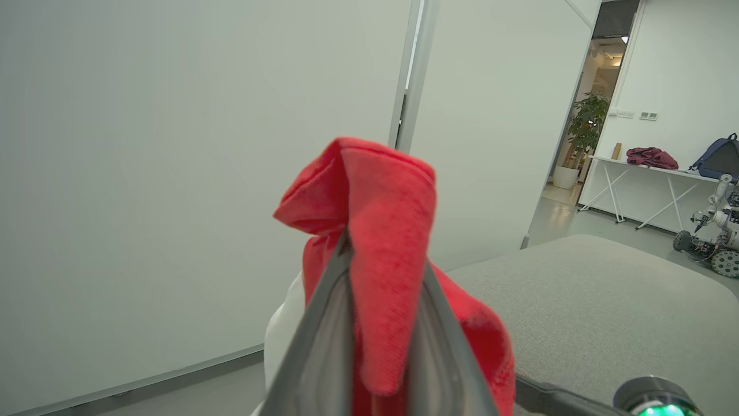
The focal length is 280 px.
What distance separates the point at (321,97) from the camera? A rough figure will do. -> The camera is 59 cm from the point at (321,97).
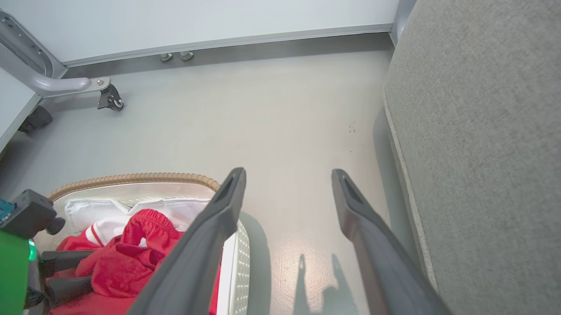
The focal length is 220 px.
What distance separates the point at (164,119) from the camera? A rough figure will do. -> The camera is 54 cm from the point at (164,119).
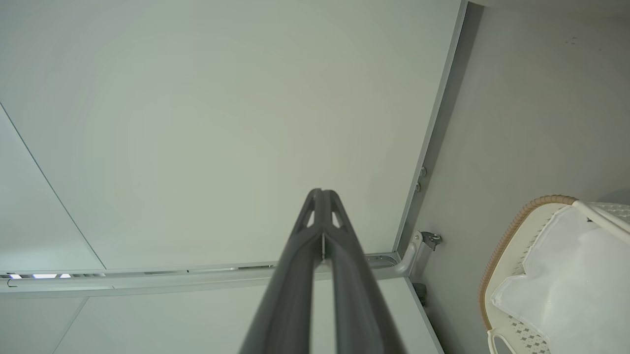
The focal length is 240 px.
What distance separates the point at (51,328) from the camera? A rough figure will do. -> The camera is 69 cm from the point at (51,328).
